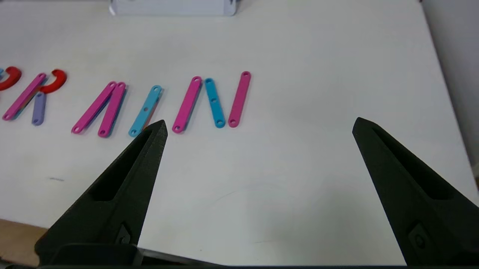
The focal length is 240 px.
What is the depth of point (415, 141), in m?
0.361
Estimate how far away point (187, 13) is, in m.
0.595
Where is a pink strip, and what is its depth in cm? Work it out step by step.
Pixel: (24, 98)
Edge pixels: (5, 120), (45, 74)
Size in the image = sqrt((45 - 5)^2 + (120 - 74)^2) = 61 px
Actual size: about 12.4 cm
Distance = focal length * actual size / size in the image = 240 * 12.4 / 61 = 48.8 cm
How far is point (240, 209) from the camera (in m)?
0.339
